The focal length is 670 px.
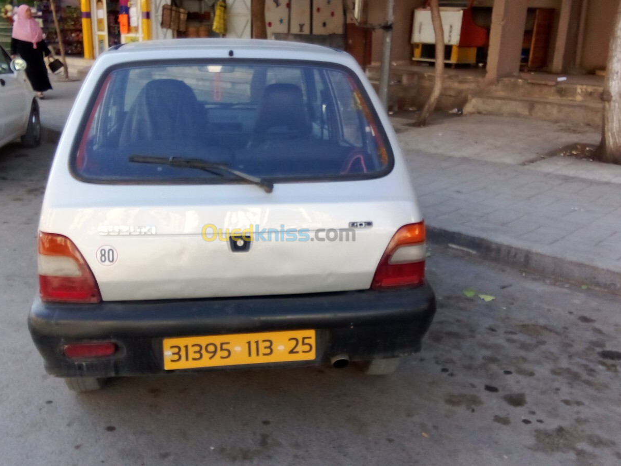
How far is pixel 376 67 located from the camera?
12.7 m

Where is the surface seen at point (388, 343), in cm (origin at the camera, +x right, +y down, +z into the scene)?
(32, 46, 283)

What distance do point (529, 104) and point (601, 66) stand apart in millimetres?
2991

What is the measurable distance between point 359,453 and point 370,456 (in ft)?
0.16

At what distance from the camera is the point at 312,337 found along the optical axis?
2.74 m

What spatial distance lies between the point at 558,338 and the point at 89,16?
16.7m

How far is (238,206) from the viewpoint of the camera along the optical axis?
8.63 feet

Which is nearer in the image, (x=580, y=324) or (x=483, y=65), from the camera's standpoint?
(x=580, y=324)

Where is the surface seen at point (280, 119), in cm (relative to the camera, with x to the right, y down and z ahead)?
(-14, -51, 301)

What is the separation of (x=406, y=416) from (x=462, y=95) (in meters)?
9.07

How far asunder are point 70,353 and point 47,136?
7.60 m

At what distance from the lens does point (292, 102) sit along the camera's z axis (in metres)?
3.09

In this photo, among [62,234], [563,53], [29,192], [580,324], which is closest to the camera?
[62,234]

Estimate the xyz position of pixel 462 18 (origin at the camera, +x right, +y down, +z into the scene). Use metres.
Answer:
(2.87, -4.04, 12.81)

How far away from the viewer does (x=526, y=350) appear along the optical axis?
3829mm

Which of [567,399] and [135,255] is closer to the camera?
[135,255]

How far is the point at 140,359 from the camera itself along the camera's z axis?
2.64 meters

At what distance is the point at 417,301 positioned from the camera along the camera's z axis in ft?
9.24

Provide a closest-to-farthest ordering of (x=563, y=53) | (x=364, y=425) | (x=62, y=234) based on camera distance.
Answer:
1. (x=62, y=234)
2. (x=364, y=425)
3. (x=563, y=53)

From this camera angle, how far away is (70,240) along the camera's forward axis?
2.57 meters

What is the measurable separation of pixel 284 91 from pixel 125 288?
1.16 m

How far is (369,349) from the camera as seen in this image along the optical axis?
2.81 meters

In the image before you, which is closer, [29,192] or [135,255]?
[135,255]
